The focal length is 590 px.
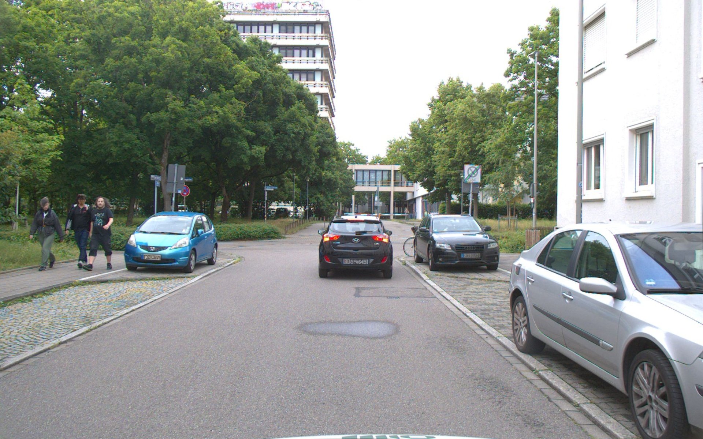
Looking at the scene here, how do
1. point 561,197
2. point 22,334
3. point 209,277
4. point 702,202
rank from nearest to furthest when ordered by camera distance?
point 22,334, point 702,202, point 209,277, point 561,197

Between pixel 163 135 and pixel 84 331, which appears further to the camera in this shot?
pixel 163 135

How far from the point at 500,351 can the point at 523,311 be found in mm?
515

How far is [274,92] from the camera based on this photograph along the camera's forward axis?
39.0m

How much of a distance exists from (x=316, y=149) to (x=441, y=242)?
84.2ft

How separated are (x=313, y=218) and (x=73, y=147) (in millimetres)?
26777

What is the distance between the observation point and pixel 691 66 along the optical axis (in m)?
11.2

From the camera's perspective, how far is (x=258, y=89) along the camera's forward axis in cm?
4056

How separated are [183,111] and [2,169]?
17.6 metres

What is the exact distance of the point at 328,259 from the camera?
45.1 ft

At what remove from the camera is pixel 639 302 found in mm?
4383

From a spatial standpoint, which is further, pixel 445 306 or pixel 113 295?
pixel 113 295

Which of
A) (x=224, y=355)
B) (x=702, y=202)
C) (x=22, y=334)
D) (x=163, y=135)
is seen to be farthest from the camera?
(x=163, y=135)

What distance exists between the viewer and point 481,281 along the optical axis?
13.6 meters

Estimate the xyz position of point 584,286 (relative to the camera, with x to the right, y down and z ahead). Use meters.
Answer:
(1.85, 0.55, 4.81)

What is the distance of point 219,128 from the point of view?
36.4 meters

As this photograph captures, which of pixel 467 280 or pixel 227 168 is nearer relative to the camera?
pixel 467 280

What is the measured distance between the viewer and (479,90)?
2033 inches

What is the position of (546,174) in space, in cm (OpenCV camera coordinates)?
(1657, -347, 5187)

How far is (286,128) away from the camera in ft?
124

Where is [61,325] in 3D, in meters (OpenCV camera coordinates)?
(-4.25, 1.50, 8.48)

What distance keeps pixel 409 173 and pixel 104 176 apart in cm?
2874

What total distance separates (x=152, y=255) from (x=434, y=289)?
727cm
